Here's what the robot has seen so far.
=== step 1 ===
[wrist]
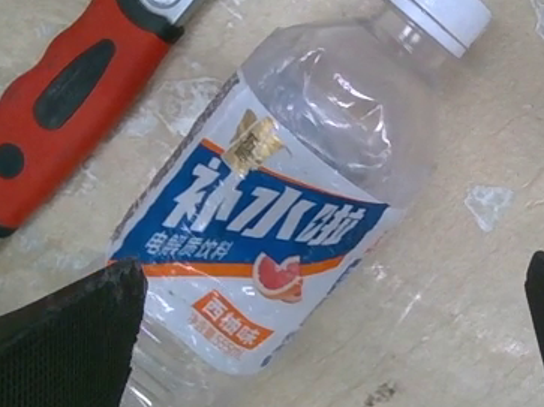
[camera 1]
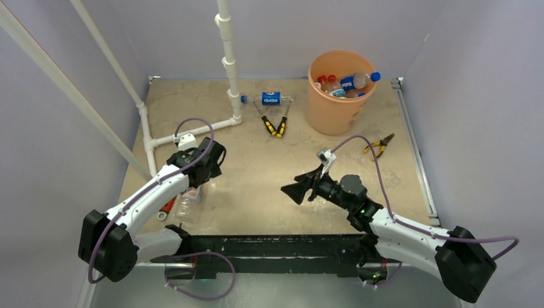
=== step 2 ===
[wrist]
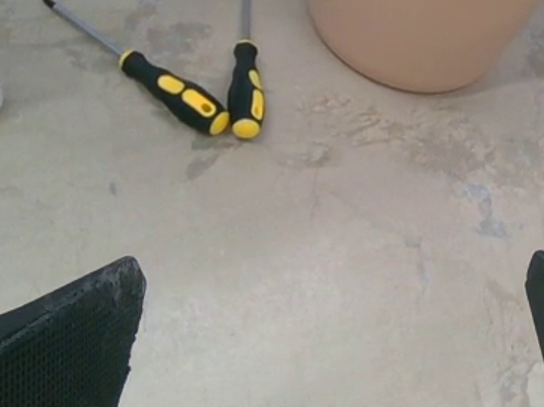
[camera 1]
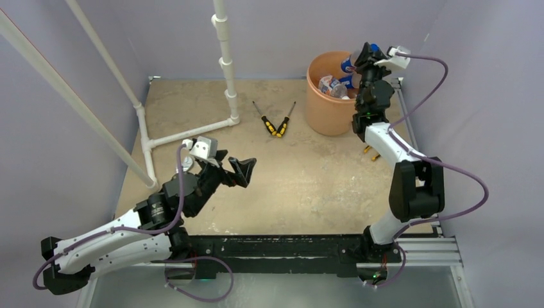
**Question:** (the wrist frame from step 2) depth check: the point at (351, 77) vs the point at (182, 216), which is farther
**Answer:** The point at (351, 77)

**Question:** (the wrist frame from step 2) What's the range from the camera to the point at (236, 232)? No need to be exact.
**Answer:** 49 centimeters

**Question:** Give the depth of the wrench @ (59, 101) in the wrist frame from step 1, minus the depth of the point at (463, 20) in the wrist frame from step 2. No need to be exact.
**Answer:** -27 centimeters

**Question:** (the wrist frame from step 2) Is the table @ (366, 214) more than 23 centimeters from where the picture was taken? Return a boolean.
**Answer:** True

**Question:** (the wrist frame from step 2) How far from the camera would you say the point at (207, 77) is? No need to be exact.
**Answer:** 56 centimeters

